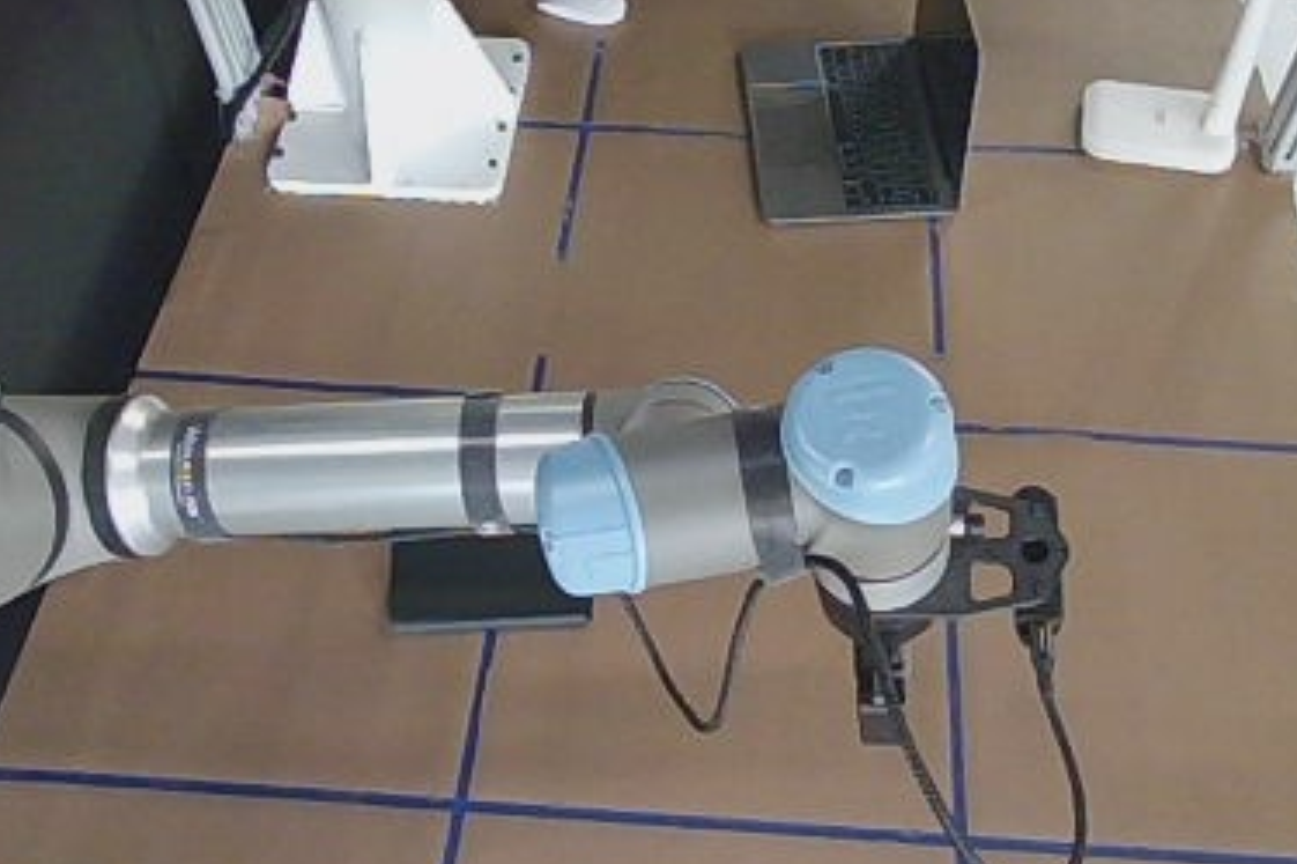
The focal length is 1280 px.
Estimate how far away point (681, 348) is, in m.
1.295
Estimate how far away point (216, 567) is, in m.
1.150
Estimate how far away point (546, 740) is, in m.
1.056
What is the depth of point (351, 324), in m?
1.311
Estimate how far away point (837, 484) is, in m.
0.549
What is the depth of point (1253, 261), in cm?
136.2
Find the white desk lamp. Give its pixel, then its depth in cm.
(1125, 123), 145.3 cm
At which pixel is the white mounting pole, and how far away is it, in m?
(393, 91), 1.376 m
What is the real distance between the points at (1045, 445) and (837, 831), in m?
0.435
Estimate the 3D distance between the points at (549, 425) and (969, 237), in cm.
80.2
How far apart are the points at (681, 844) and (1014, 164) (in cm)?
85.8
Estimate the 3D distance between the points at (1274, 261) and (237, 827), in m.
1.150
